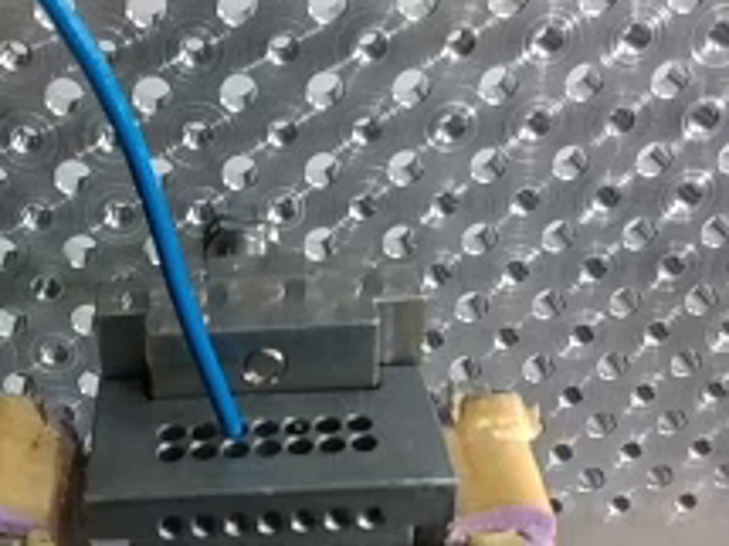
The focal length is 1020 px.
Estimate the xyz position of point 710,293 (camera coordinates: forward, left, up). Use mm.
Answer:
(287, -91, -6)

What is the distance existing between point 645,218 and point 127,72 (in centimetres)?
13.7

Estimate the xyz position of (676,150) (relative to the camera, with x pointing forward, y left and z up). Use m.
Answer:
(0.266, -0.077, 0.030)

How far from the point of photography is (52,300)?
25.9cm

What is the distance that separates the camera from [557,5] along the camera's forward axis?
0.244 metres

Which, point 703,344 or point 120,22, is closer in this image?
point 120,22

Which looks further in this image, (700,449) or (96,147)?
(700,449)

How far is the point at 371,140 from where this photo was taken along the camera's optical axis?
25.2 cm

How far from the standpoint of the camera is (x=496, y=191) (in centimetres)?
26.4

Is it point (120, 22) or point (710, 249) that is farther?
point (710, 249)

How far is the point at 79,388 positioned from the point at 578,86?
15.1 centimetres

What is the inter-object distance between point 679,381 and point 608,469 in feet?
0.112

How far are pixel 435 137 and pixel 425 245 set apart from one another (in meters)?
0.030

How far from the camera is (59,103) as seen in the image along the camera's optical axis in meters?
0.237

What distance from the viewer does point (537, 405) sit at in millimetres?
297

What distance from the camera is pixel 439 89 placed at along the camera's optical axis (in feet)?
0.816

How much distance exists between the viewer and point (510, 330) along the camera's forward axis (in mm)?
286

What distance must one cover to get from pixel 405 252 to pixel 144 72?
82 millimetres

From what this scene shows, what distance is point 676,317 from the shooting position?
0.948 ft

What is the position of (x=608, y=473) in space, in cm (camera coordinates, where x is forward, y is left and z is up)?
(31.2, -7.1, -5.9)

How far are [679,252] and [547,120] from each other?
5.4 cm
